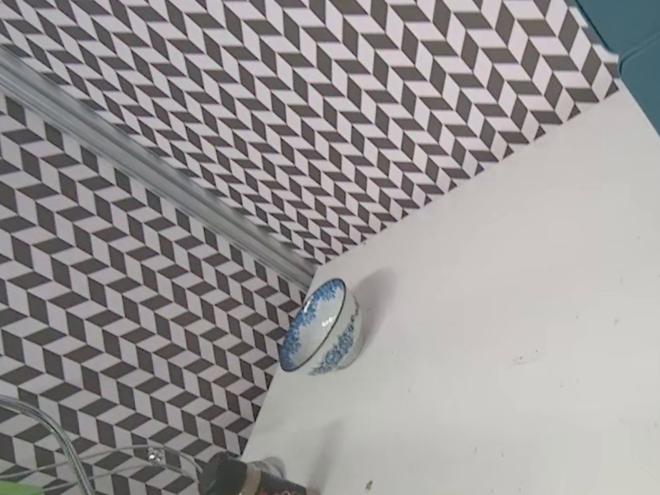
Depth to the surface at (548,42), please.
22.6 in

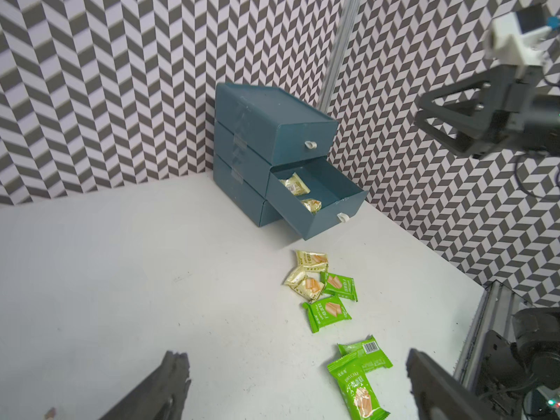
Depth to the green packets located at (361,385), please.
12.8 in

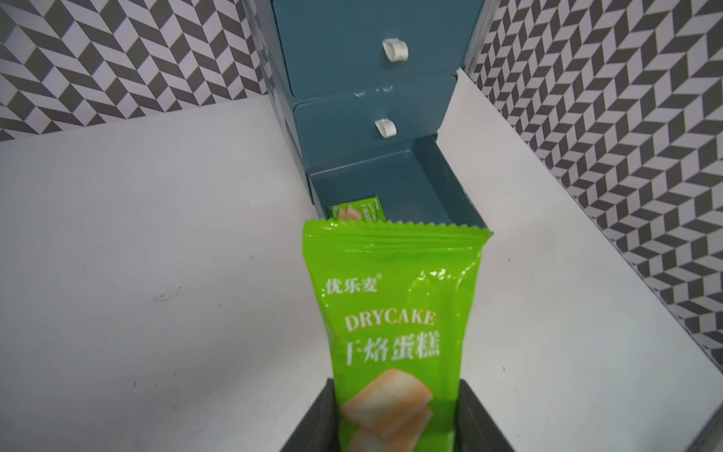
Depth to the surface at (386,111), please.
11.2 in

